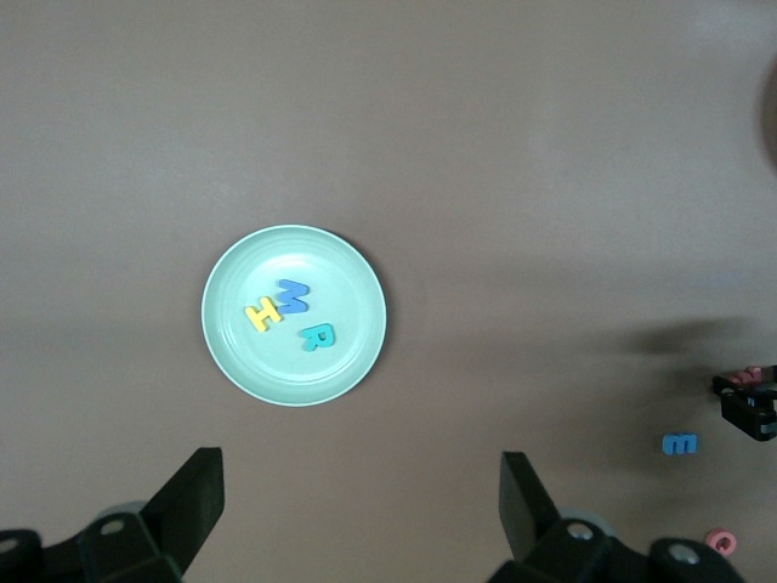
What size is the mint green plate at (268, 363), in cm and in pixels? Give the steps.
Actual span ~ 19.9 cm
Edges: (202, 315), (385, 315)
Apparent span = 385 - 202 = 183 px
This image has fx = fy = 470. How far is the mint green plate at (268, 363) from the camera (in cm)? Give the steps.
Depth = focal length * actual span / apparent span = 470 * 19.9 / 183 = 51.1 cm
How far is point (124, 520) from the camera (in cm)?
10.7
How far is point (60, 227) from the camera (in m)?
0.515
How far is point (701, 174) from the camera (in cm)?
51.8
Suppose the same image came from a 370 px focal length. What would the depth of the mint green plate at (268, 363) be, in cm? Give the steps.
Depth = focal length * actual span / apparent span = 370 * 19.9 / 183 = 40.2 cm
